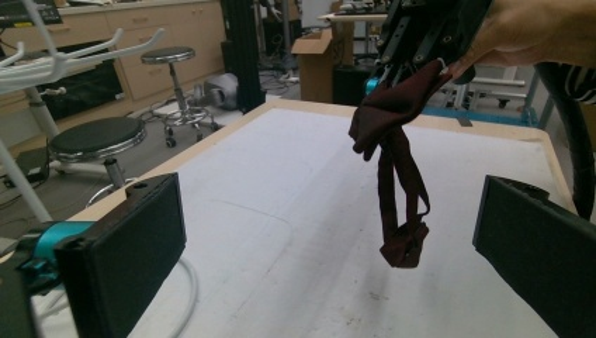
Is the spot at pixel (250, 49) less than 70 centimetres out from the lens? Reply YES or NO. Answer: NO
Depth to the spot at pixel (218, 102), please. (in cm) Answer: Close to 239.7 centimetres.
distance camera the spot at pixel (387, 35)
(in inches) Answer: It's 10.4 inches away.
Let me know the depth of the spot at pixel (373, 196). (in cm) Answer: Around 39.1 centimetres.
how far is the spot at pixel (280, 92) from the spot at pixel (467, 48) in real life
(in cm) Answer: Straight line: 279.5 centimetres.
